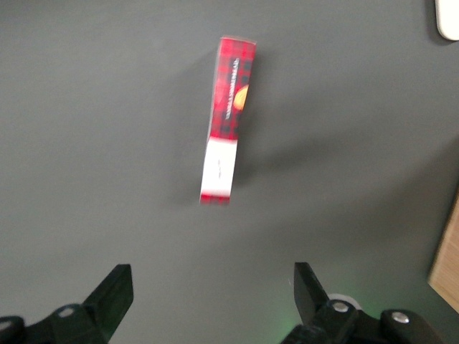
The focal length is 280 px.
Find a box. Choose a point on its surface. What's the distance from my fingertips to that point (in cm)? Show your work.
Where the fingertips would meet: pixel (210, 264), depth ≈ 16.3 cm
Box: pixel (228, 118), depth ≈ 34.6 cm
Ahead = object depth - fingertip depth = 34.6 - 16.3 = 18.3 cm
Right of the fingertips ≈ 0.8 cm
Down from the fingertips ≈ -12.3 cm
Distance = √(ahead² + right² + down²) = √(18.3² + 0.8² + (-12.3)²) = 22.1 cm
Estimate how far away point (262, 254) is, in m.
0.54
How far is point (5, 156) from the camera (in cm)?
43.6
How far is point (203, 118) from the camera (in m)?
0.44
